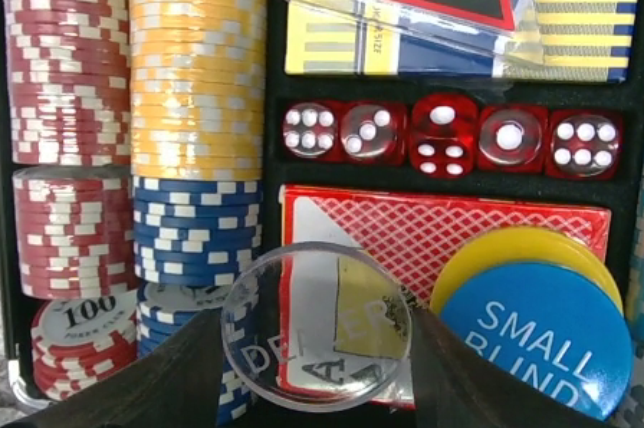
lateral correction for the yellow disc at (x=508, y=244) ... 2 inches to the right
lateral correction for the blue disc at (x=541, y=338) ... right
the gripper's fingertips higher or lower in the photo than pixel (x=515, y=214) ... lower
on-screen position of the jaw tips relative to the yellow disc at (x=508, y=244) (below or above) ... below
